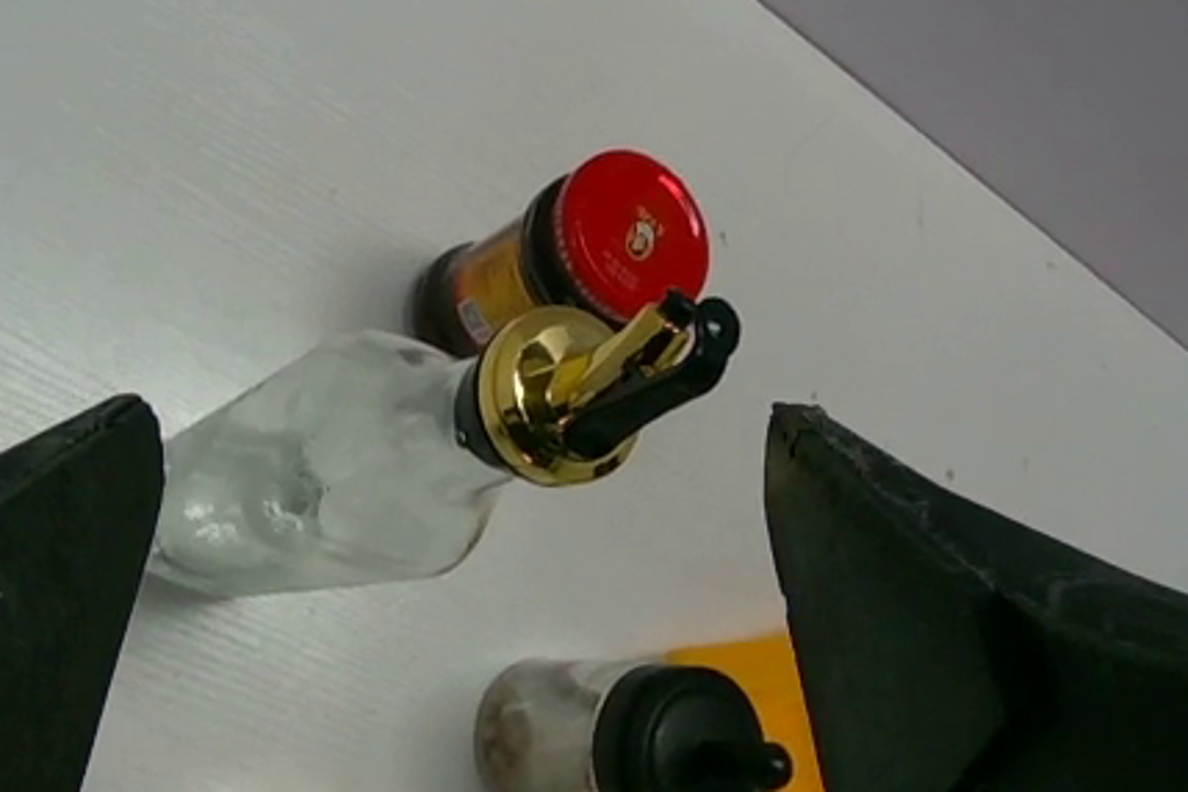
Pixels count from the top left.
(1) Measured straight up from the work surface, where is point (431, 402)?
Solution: Approx. 22.5 cm.
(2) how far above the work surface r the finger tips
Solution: Approx. 29.9 cm.
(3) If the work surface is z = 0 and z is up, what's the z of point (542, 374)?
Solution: Approx. 26.1 cm.
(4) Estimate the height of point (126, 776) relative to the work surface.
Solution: Approx. 0.0 cm.
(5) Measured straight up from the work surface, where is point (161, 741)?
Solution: Approx. 0.0 cm.
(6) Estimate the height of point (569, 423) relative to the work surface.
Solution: Approx. 26.6 cm.
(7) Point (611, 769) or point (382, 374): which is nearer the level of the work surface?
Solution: Point (611, 769).
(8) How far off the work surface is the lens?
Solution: Approx. 43.0 cm.
